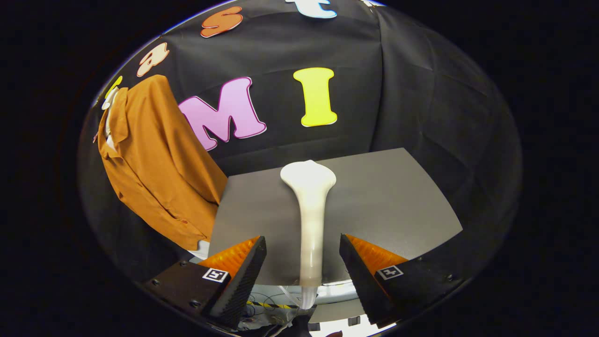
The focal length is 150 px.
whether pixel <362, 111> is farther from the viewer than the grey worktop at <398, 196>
Yes.
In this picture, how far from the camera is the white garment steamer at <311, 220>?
Roughly 24.0 centimetres.
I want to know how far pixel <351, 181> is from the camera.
Roughly 32.7 centimetres.
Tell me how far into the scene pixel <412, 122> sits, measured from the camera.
Roughly 58.3 centimetres.
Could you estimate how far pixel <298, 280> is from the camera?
Roughly 18.6 centimetres.
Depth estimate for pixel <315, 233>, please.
Roughly 22.5 centimetres.
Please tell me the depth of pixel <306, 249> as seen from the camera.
Roughly 20.7 centimetres.
